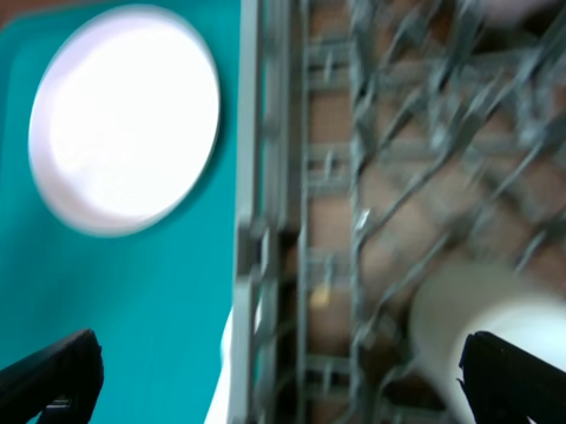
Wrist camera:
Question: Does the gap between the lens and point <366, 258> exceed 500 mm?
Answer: no

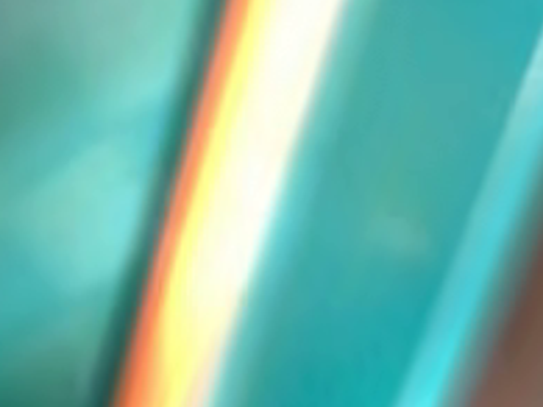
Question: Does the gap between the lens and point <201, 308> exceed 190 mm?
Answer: no

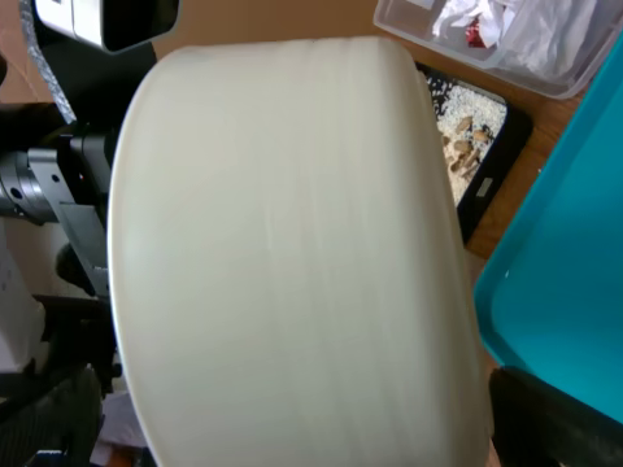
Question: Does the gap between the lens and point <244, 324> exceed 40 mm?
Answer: yes

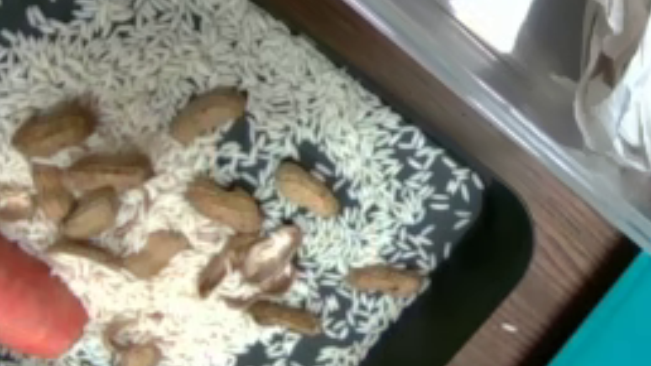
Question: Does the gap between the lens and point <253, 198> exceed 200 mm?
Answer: yes

